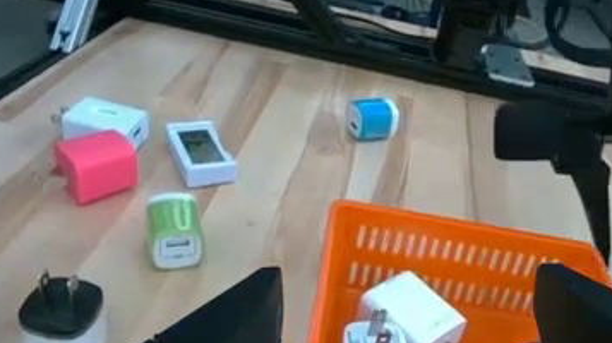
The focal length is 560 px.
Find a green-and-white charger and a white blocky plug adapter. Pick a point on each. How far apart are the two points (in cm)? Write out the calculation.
Green-and-white charger: at (175, 232), depth ≈ 30.9 cm
White blocky plug adapter: at (405, 319), depth ≈ 28.5 cm
Gap in the image plane ≈ 13.3 cm
Depth gap = 30.9 - 28.5 = 2.4 cm
Distance = √(gap in the image plane² + depth gap²) = √(13.3² + 2.4²) = 13.5 cm
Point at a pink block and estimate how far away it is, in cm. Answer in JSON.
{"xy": [95, 167], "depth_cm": 33.9}
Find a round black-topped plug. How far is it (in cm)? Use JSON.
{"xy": [57, 319], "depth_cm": 23.9}
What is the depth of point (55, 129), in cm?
40.8
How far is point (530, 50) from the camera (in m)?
0.712
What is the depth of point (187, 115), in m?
0.459
